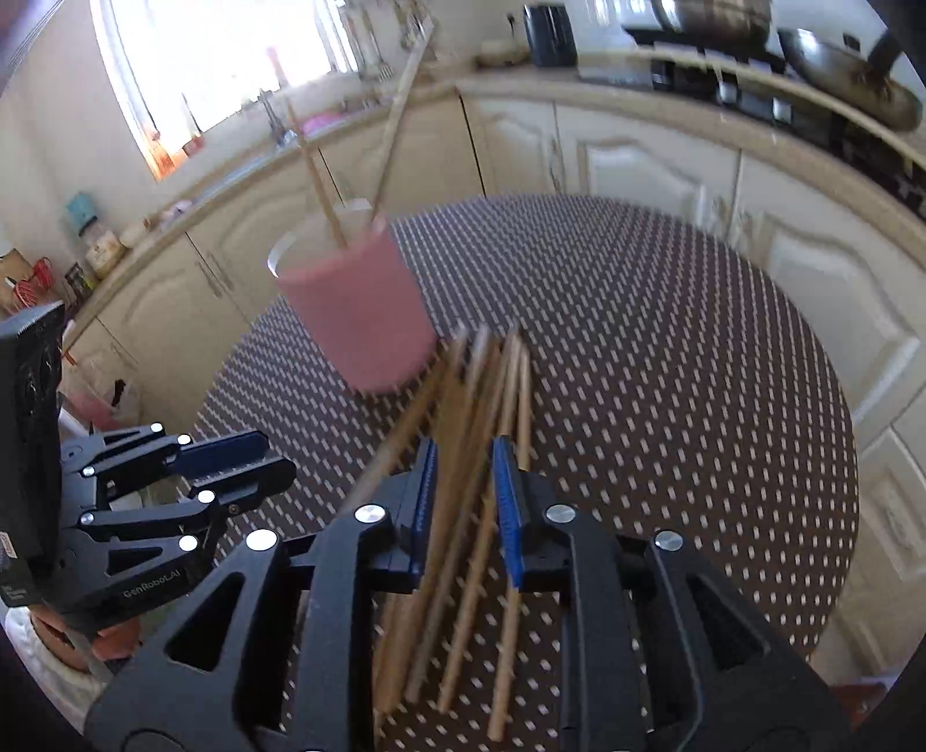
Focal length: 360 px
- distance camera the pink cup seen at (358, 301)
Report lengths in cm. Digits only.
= 20.0
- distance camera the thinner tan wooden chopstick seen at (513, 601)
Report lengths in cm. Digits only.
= 14.7
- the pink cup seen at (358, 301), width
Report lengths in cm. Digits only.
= 7.9
